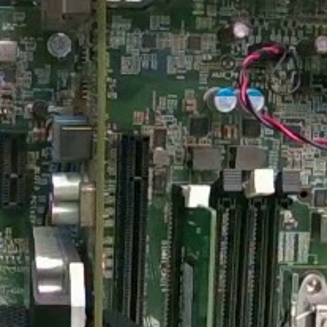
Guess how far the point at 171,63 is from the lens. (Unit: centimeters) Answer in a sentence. The camera is separated from the point at 171,63 by 21.9 cm.
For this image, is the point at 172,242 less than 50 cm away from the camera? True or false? true
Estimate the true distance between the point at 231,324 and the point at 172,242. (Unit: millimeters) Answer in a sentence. The estimated distance from the point at 172,242 to the point at 231,324 is 36 mm.
